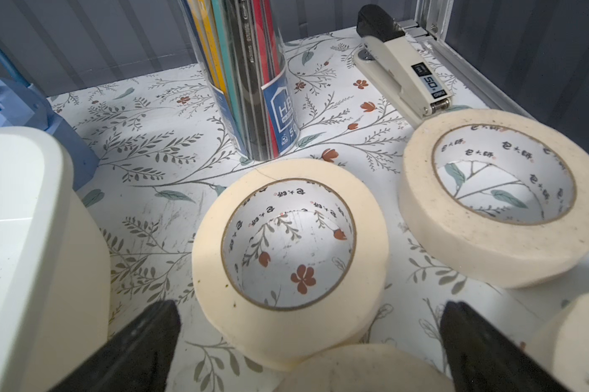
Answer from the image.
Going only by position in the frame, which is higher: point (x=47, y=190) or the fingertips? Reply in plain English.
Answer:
In the frame, point (x=47, y=190) appears higher than the fingertips.
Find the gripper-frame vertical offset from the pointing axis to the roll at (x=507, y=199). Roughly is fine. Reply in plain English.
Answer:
Shift 3 centimeters down.
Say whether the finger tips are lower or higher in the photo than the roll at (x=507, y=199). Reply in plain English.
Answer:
The finger tips are lower in the photo.
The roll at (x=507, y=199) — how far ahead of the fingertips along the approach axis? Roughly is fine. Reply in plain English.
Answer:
11 centimeters.
